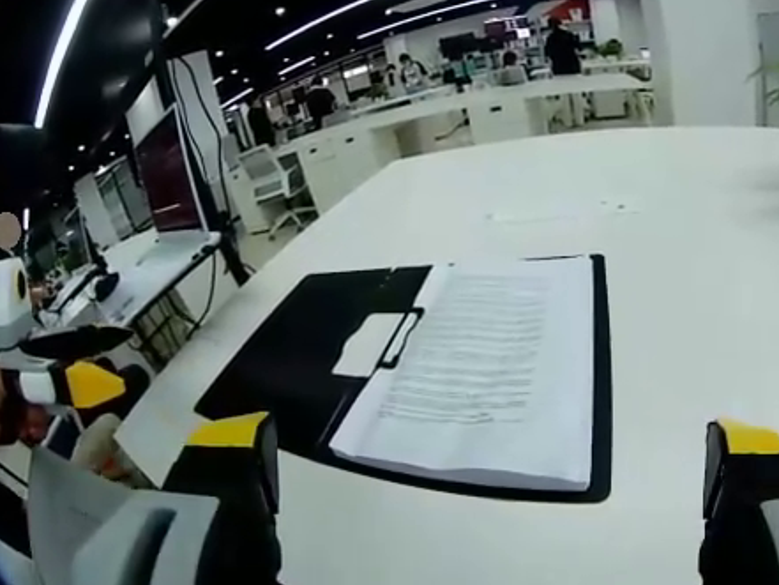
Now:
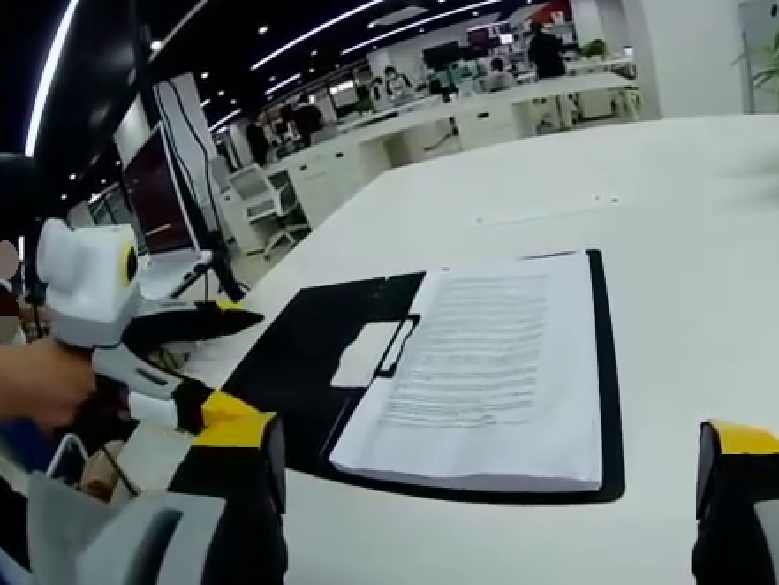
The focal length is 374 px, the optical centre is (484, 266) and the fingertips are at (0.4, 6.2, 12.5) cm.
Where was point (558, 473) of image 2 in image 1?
[548, 472]
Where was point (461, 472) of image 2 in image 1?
[456, 466]
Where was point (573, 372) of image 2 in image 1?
[568, 374]
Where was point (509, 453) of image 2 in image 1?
[503, 450]
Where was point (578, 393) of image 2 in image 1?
[572, 395]
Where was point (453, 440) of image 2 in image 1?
[449, 435]
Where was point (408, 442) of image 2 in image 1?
[406, 434]
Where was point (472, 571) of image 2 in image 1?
[462, 561]
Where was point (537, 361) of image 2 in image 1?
[535, 362]
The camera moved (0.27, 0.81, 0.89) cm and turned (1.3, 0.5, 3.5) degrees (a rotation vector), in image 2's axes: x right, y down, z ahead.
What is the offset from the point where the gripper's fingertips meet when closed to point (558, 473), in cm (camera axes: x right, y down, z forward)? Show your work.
Same point in image 1: (548, 472)
Lens distortion: too large to triangulate
Depth ≈ 21.5 cm
Right of the camera ≈ 4.8 cm
Down from the camera ≈ 13.6 cm
Offset = (right, down, depth) − fingertips = (4.8, 13.6, 21.5) − (0.4, 6.2, 12.5) = (4.4, 7.4, 9.0) cm
Between the fingers? no
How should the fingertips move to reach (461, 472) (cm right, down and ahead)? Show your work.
Same point in image 1: (456, 466)
Lens distortion: too large to triangulate
Depth ≈ 23.3 cm
Right of the camera ≈ -1.6 cm
Down from the camera ≈ 14.5 cm
Offset = (right, down, depth) − fingertips = (-1.6, 14.5, 23.3) − (0.4, 6.2, 12.5) = (-2.0, 8.3, 10.8) cm
Between the fingers? no
